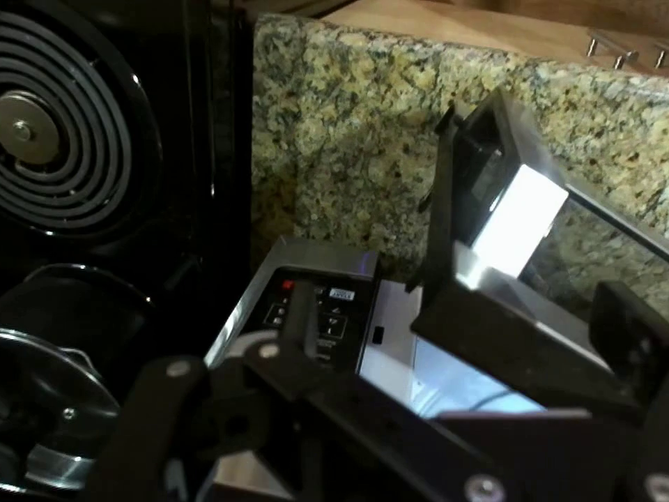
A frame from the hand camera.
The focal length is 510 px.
Q: Is it the point at (303, 196) or the point at (334, 37) that's closer to the camera?
A: point at (334, 37)
Q: From the camera, how far is the point at (429, 44), in inches? Leave out the unit.
A: 16.3
Q: Figure out the depth difference between the point at (35, 318) and the closer point at (643, 318)
Report lengths in inches. Leave out the unit.
A: 13.5
Q: Estimate, in the real 3D scene, the distance from the point at (265, 172) to the point at (303, 196). Report lengths in inches. Leave out the unit.
A: 1.7
Q: How do the point at (265, 172) and the point at (412, 477) compare, which is closer to the camera?
A: point at (412, 477)
